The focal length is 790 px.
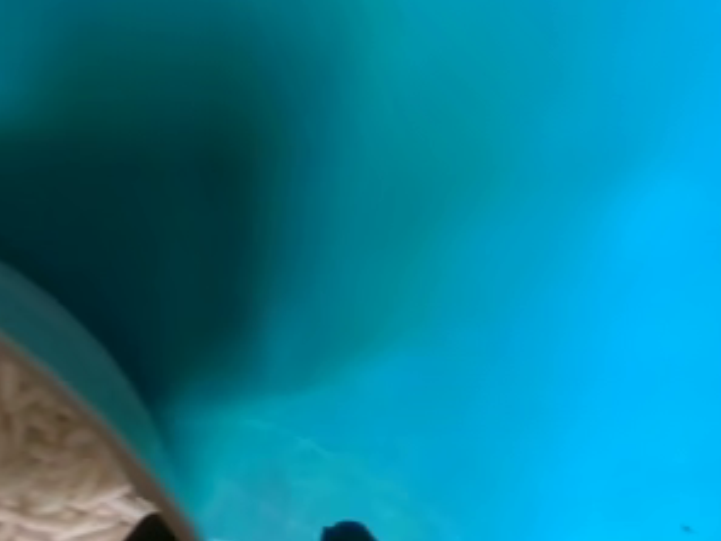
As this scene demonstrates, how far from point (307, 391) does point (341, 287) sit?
1.7 cm

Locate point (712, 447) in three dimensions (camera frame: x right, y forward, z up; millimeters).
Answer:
(57, 136, -29)

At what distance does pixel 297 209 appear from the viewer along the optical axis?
0.113 m

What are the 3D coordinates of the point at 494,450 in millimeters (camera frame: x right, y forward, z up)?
(21, 129, -29)

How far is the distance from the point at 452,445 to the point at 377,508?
1.6 centimetres

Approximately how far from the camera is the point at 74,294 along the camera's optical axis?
0.362 ft

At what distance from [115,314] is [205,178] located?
0.024 meters

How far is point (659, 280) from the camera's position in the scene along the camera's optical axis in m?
0.127

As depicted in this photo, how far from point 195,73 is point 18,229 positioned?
0.033 meters

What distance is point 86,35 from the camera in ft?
0.334

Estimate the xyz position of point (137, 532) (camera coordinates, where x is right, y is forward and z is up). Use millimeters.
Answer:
(-24, 83, -29)

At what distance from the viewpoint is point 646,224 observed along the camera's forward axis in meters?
0.124

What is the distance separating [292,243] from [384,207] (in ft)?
0.047

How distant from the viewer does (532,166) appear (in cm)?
11.8

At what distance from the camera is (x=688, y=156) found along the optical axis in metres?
0.122

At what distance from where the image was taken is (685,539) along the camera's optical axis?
0.460ft

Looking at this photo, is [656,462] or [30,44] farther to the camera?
[656,462]

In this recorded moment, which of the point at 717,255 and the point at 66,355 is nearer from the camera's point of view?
the point at 66,355

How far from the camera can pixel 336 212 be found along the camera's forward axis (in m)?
0.114

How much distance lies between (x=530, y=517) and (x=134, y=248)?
7.8cm

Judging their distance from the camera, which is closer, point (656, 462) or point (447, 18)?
point (447, 18)
